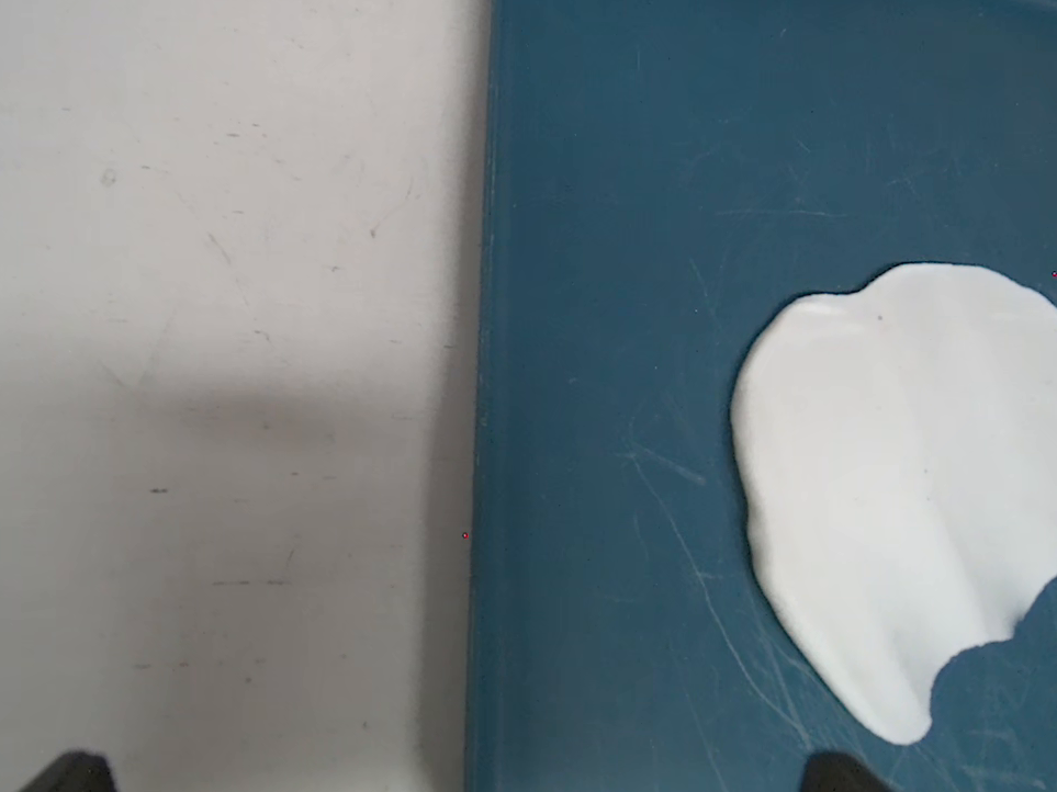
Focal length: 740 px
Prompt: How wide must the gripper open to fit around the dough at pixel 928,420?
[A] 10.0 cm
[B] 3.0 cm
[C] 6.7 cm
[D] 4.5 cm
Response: A

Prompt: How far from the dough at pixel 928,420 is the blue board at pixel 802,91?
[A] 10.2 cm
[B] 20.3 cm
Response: A

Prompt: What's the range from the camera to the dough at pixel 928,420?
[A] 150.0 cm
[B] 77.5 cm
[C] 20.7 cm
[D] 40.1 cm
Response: C

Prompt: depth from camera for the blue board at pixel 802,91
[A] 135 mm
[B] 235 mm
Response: B

